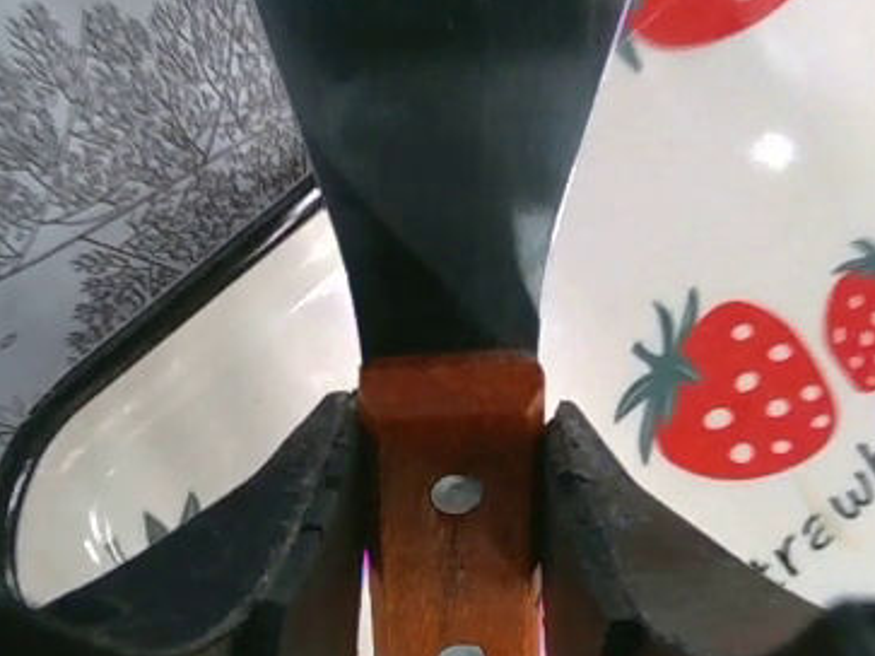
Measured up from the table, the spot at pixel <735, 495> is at 0.0 inches.
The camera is 9.0 inches above the table.
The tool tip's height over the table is 3.5 inches.
